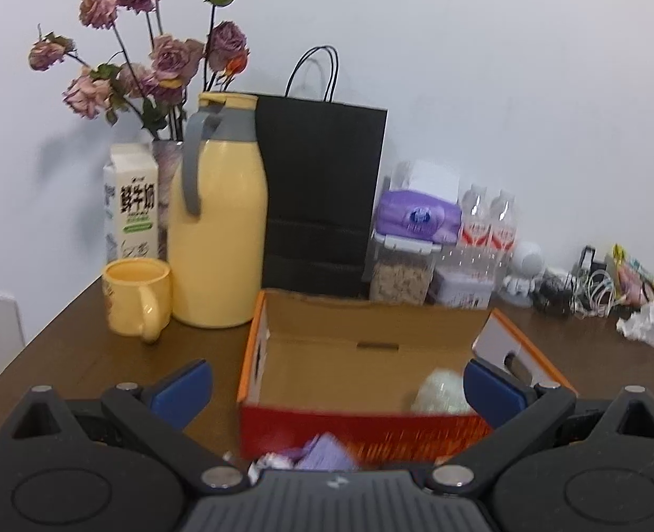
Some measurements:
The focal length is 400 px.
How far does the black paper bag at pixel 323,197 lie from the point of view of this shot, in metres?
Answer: ~0.628 metres.
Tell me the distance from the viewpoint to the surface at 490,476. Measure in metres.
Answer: ~0.060 metres.
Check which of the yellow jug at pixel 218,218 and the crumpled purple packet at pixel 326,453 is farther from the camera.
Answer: The yellow jug.
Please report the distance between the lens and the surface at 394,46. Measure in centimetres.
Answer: ~64.8 centimetres.
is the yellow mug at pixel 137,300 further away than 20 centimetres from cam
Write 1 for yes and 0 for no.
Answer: 1
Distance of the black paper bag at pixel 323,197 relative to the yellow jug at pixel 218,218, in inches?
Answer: ~8.0 inches.
